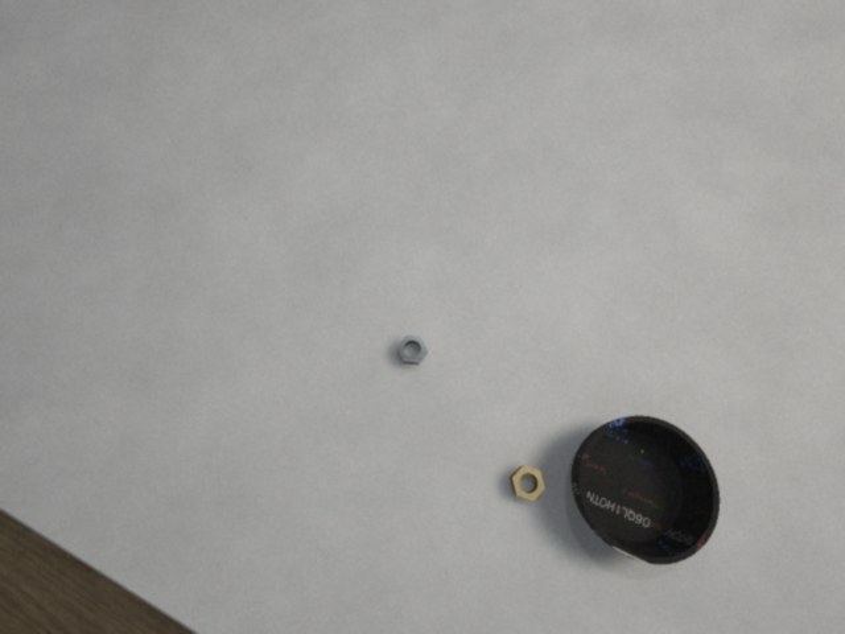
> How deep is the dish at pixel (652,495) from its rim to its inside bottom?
2.2cm
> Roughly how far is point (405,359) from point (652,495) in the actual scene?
15.7cm
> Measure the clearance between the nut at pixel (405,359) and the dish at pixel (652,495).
10.0cm
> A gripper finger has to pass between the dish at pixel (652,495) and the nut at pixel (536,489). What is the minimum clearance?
1.4cm
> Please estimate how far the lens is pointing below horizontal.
73°
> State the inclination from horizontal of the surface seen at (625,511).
0°
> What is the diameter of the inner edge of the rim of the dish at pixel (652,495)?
6.5cm
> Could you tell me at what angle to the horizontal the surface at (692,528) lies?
84°
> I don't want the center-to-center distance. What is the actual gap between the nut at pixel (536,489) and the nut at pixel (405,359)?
8.2cm
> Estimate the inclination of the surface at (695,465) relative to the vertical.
5°
